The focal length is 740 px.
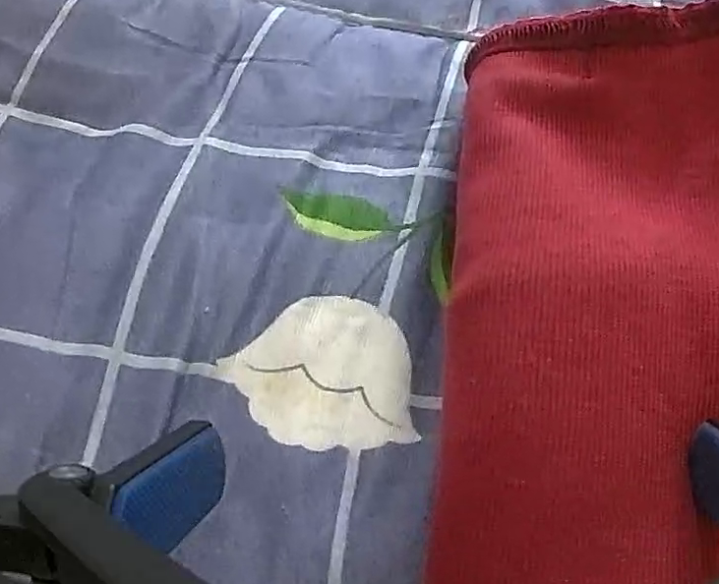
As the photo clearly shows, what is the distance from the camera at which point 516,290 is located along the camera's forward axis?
15.4 centimetres

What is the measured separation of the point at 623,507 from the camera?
133mm

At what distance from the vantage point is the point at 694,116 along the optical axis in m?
0.17

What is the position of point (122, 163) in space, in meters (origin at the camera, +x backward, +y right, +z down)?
(-0.206, -0.071, -0.037)

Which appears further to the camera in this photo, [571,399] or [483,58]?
[483,58]

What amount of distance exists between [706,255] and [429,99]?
11.0cm

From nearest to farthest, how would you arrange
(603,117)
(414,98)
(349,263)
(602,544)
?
(602,544), (603,117), (349,263), (414,98)

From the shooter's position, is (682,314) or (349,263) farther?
(349,263)

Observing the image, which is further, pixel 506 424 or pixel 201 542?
pixel 201 542

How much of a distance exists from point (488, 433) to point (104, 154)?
0.453 feet

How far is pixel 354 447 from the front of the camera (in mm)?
181

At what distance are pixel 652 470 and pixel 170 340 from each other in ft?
0.40

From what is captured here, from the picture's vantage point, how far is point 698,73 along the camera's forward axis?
0.17m

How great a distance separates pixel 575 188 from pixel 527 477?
70 mm

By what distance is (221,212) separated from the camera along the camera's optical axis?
8.05 inches

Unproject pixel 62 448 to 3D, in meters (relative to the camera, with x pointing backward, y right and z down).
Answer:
(-0.174, -0.077, 0.040)

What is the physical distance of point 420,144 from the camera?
0.727 ft

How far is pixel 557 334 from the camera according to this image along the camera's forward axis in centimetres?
14.8

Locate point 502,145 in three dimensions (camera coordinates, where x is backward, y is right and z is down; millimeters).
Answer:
(-176, 35, -36)

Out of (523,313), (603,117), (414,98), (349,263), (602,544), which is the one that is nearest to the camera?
(602,544)

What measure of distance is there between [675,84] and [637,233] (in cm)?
4.9

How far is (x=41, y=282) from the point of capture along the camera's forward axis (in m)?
0.19

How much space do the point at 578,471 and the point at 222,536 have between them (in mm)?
87
